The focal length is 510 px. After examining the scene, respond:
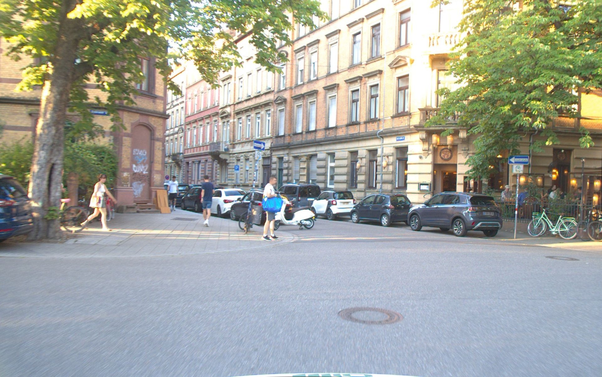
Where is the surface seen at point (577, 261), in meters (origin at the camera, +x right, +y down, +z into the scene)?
(6.39, 1.72, 11.93)

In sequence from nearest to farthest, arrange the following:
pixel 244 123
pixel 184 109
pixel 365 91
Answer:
1. pixel 365 91
2. pixel 244 123
3. pixel 184 109

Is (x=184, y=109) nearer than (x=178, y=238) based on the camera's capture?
No

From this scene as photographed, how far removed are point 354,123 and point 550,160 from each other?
1148 cm

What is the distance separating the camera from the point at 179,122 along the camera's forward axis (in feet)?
224

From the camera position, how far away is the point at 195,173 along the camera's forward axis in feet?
202

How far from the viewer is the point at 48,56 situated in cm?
1323

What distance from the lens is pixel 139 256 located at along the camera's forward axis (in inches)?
441

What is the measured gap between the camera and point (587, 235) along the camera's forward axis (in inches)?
720

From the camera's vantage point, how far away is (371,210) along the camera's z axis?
2411 cm

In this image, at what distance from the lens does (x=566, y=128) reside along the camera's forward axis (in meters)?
25.8

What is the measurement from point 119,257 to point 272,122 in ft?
106

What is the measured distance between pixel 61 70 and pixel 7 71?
37.4 feet

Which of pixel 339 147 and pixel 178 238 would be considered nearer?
pixel 178 238

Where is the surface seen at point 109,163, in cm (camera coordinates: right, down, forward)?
(-806, -85, 2077)

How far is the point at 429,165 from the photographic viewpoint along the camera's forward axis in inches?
1018

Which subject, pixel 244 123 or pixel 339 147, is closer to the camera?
pixel 339 147

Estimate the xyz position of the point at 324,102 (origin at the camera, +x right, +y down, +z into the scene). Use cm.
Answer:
(133, -548, 3504)

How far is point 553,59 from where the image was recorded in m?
14.3

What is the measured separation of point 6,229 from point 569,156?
2533 centimetres

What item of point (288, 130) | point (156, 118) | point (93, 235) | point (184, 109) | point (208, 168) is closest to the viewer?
point (93, 235)

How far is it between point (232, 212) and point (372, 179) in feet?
33.4

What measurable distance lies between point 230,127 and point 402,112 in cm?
2606
